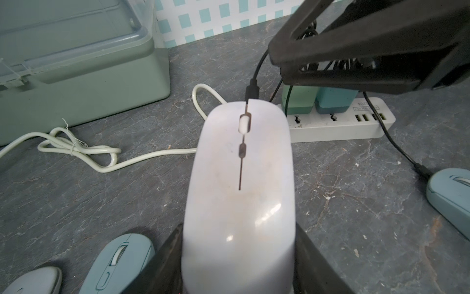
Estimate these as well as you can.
1. With image x growing to the right, if the target is the white wireless mouse at x=41, y=281 and the gripper is at the white power strip at x=312, y=127, is the error (target x minus gripper x) positive or negative?
[A] negative [B] positive
[A] negative
2. The white wireless mouse at x=41, y=281 sits toward which compass direction, west or east, if this photo was taken with the camera level and looking south?
[A] east [B] west
[A] east
